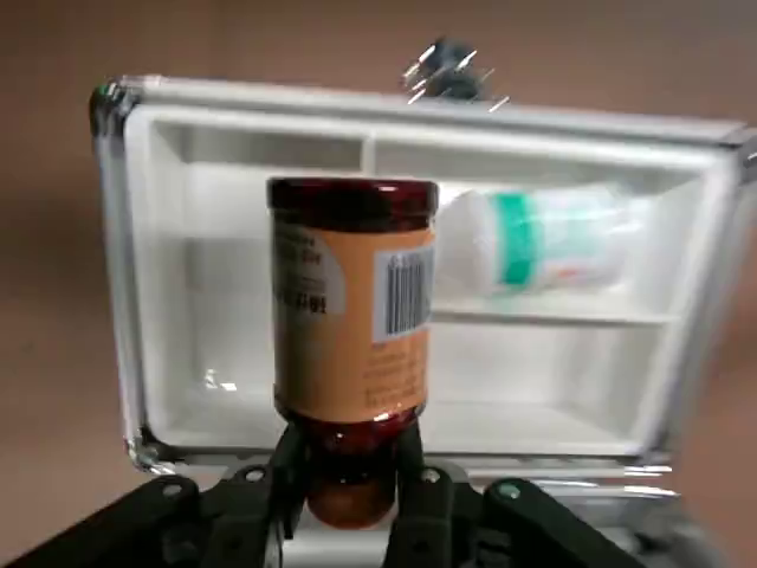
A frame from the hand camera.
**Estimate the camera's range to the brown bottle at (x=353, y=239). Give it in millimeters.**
105 millimeters.

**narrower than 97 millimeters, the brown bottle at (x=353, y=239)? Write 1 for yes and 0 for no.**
1

